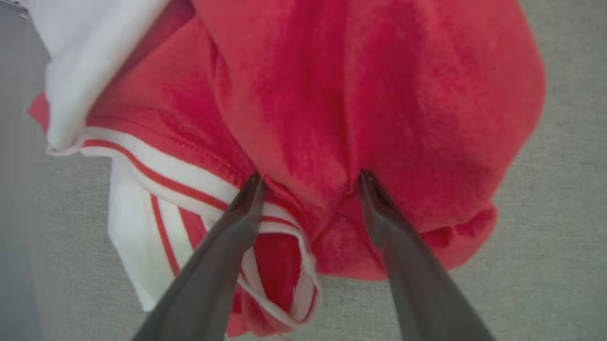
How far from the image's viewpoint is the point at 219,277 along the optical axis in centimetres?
6.5

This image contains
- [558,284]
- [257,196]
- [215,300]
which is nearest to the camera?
[215,300]

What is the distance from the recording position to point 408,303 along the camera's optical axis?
0.06 m

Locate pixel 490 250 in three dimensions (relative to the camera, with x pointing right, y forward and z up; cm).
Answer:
(9.4, 11.3, -4.5)

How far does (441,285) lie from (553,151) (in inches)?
4.17

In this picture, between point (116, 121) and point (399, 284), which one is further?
point (116, 121)

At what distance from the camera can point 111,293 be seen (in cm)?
12.5

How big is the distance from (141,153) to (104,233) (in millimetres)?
61

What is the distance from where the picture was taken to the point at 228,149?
0.340 ft

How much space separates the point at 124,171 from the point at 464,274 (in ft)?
0.57

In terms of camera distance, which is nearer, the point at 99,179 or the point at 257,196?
the point at 257,196

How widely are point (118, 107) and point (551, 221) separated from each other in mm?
218

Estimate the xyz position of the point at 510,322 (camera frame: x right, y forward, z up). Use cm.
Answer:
(11.1, 11.7, -8.7)

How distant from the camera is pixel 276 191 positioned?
9.9cm

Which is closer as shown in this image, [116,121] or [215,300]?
[215,300]

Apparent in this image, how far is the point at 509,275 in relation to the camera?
114 millimetres

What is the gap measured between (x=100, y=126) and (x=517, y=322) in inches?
9.32

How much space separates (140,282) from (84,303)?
0.06m

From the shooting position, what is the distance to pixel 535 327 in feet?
0.39

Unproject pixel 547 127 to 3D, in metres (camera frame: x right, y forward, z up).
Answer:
(0.118, 0.107, 0.017)

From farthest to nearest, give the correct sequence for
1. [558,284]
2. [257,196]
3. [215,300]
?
[558,284] → [257,196] → [215,300]

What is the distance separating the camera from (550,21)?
0.10 meters

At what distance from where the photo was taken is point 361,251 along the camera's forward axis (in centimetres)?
10.5
